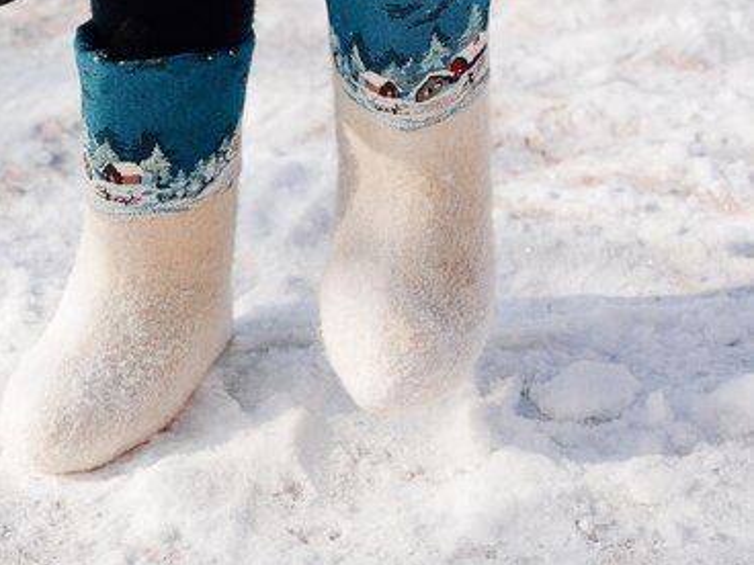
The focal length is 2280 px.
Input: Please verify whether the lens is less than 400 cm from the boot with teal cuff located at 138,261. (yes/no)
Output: Yes
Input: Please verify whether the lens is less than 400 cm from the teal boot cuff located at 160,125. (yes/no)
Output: Yes
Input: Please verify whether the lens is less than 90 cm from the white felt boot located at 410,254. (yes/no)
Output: No
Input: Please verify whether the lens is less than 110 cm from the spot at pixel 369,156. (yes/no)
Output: No
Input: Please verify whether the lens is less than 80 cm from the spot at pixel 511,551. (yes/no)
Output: No
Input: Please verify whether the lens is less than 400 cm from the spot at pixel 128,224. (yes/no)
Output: Yes
